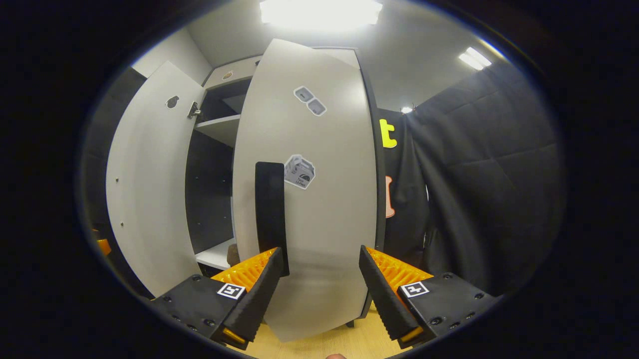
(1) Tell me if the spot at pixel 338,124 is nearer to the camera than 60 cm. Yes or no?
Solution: Yes.
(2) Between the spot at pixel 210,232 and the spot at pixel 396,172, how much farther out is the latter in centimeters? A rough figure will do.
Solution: From the camera, the spot at pixel 396,172 is more distant than the spot at pixel 210,232 by 76 cm.
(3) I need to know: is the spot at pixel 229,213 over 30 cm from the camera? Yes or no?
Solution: Yes.
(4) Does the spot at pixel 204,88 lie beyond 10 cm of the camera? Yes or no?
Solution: Yes.
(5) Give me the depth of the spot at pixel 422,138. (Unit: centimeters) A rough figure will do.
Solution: Along the camera's viewing axis, the spot at pixel 422,138 is 106 cm out.
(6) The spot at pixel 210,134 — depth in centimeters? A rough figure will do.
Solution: The estimated depth of the spot at pixel 210,134 from the camera is 42 cm.
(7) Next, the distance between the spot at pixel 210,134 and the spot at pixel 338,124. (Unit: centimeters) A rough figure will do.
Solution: The spot at pixel 338,124 lies at a distance from the spot at pixel 210,134 of about 43 cm.
